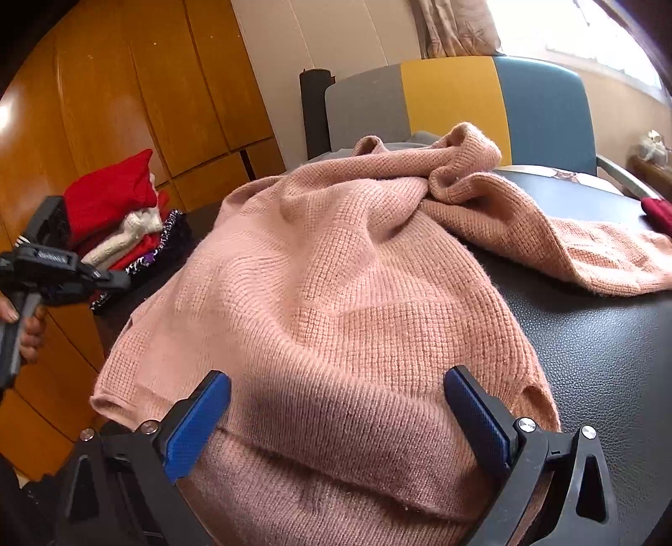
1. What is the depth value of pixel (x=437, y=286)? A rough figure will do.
5 inches
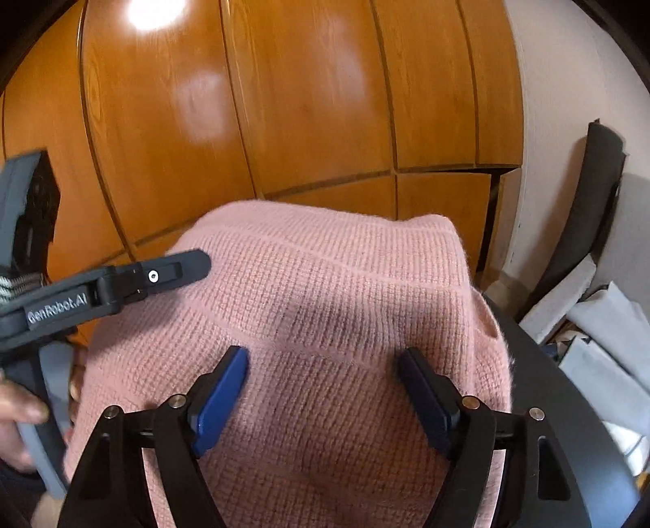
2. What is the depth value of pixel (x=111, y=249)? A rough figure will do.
19 inches
